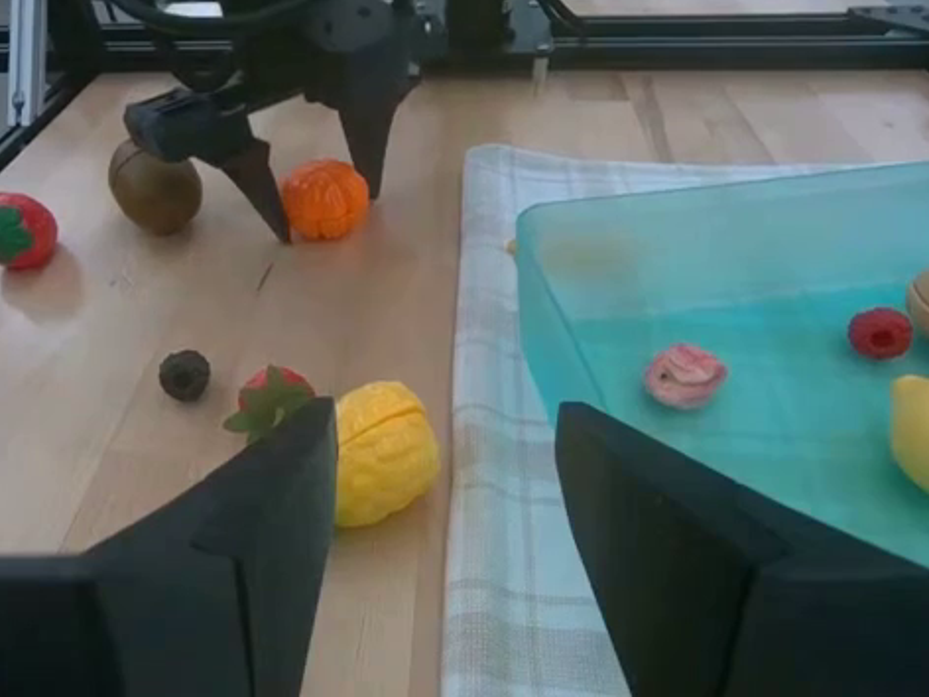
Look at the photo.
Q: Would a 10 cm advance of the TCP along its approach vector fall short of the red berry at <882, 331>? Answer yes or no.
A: yes
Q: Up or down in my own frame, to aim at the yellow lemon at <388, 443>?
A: down
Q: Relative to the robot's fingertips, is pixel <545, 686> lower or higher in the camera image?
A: lower
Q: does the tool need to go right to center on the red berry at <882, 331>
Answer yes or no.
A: yes
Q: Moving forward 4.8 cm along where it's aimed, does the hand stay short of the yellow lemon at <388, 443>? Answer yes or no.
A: yes
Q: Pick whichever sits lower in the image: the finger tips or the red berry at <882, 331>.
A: the finger tips
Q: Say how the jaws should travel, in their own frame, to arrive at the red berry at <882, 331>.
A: right by 21.4 cm, then down by 4.3 cm, then forward by 17.1 cm
